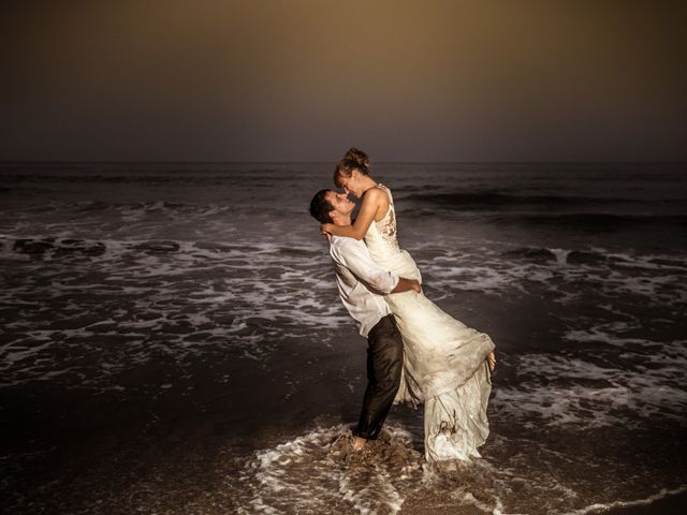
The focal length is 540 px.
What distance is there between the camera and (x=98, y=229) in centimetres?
2058

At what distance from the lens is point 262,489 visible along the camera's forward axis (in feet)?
12.7

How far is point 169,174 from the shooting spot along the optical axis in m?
63.6

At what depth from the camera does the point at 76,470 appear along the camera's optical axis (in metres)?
4.14

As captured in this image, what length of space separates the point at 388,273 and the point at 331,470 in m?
1.60

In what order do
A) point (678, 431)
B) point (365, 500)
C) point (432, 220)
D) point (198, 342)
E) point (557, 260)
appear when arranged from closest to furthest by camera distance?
point (365, 500)
point (678, 431)
point (198, 342)
point (557, 260)
point (432, 220)

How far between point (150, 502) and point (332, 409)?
200 cm

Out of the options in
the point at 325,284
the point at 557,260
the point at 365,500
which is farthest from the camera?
the point at 557,260

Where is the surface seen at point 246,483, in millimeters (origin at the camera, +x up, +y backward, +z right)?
(-1645, -3957, -707)

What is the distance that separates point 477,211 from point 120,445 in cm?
2769

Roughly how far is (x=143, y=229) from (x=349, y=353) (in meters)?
16.1

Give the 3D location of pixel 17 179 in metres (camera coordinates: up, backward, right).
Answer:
(7.13, -49.81, -29.86)

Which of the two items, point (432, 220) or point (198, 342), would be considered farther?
point (432, 220)

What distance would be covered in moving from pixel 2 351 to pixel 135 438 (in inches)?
130

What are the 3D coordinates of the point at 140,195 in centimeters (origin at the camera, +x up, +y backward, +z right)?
(418, -3684, -1379)

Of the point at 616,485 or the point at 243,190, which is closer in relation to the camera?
the point at 616,485

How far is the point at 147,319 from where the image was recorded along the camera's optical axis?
8383 millimetres

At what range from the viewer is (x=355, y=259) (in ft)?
12.4

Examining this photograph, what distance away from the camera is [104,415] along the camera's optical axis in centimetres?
510

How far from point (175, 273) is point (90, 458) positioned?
26.5 ft

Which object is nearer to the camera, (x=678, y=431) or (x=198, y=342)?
(x=678, y=431)

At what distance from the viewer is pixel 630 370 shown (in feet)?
20.7

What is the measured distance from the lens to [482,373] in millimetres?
4105
